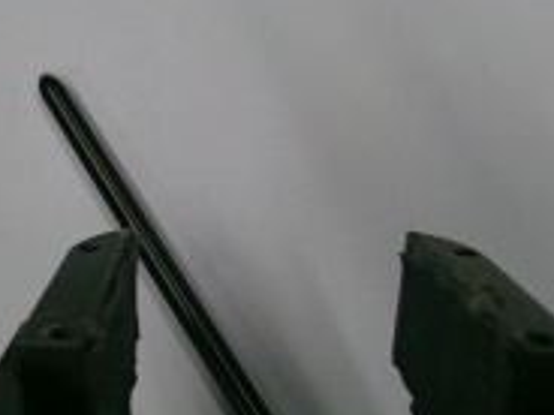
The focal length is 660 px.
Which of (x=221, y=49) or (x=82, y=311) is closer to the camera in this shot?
(x=82, y=311)

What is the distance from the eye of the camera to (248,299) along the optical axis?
0.438 ft

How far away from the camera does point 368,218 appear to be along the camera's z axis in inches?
5.49

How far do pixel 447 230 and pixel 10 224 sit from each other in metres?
0.093

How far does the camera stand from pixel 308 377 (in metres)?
0.129

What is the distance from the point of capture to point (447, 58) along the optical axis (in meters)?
0.151

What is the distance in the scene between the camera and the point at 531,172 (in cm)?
14.3

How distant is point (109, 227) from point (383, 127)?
0.206ft

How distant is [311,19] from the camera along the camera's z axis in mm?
153

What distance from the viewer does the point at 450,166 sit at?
0.471 ft

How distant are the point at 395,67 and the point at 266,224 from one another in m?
0.046

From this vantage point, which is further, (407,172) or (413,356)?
(407,172)

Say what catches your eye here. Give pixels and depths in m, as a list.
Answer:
- slender black utensil handle (170, 278): 0.134 m

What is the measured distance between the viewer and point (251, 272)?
0.135 meters

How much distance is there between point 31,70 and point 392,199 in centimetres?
8.7

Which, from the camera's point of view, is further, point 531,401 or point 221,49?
point 221,49

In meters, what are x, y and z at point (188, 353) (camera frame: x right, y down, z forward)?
(-0.018, 0.029, 0.130)

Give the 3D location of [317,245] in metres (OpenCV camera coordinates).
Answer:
(0.008, 0.008, 0.137)
